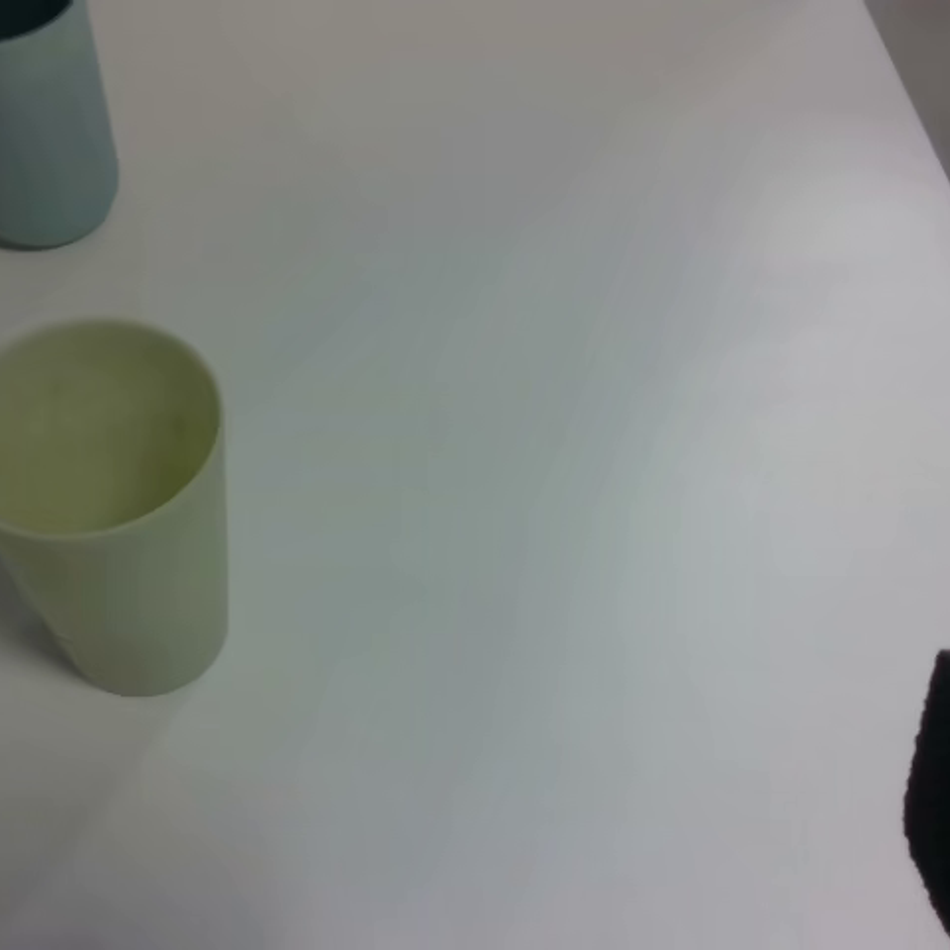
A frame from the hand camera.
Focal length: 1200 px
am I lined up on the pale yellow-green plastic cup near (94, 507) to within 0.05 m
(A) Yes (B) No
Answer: (B)
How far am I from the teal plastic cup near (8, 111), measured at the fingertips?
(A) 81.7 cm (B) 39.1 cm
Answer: (B)
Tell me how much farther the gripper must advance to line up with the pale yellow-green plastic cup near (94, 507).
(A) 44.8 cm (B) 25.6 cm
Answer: (B)
